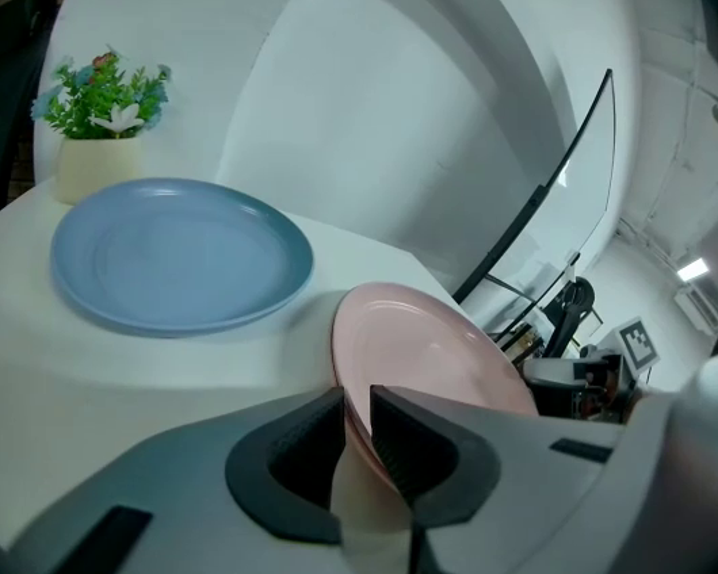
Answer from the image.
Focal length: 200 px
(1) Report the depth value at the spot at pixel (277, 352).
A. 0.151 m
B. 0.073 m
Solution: A
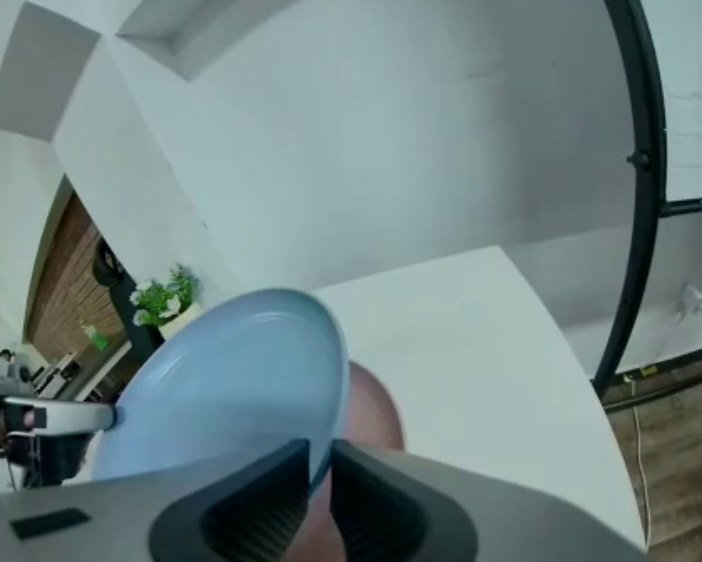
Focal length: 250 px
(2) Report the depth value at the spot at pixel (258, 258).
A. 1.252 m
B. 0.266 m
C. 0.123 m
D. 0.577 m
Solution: D
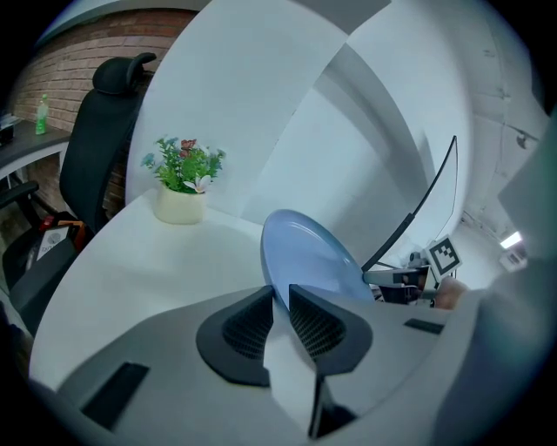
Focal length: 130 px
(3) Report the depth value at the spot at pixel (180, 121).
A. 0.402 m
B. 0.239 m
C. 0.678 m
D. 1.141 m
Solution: B
